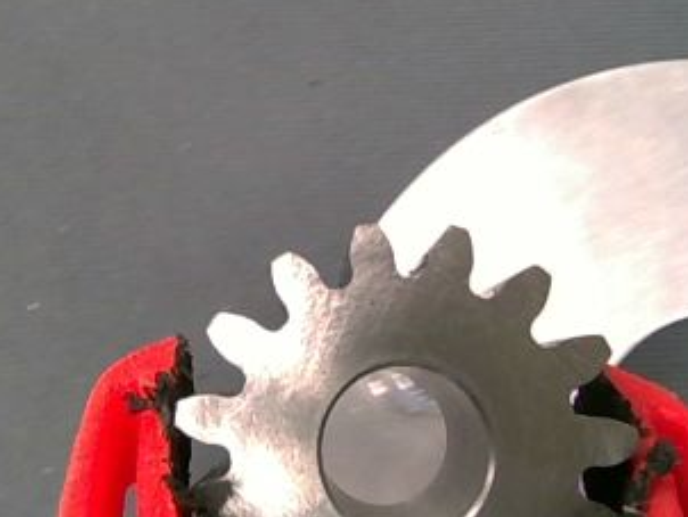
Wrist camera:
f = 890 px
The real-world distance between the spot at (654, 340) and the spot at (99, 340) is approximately 9.0 centimeters.
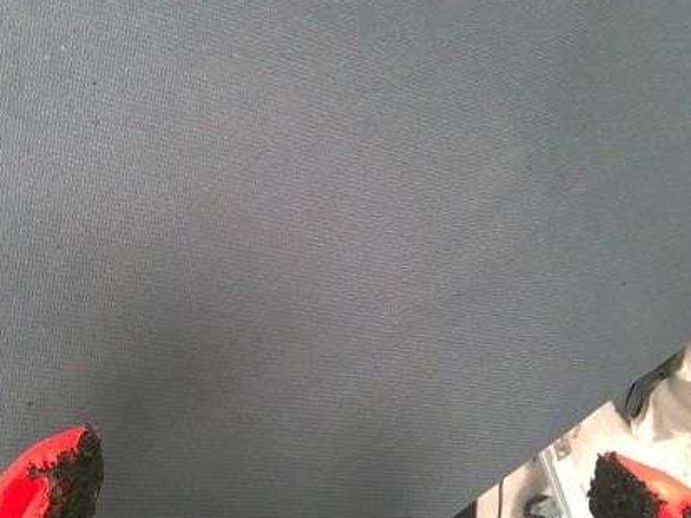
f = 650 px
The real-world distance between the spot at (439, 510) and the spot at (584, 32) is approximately 15.4 centimeters.
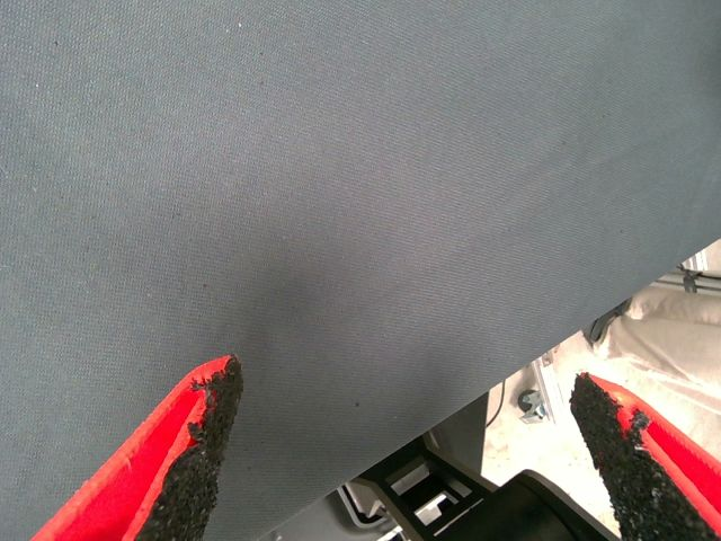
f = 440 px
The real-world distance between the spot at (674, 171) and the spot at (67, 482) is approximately 27.8 centimeters.
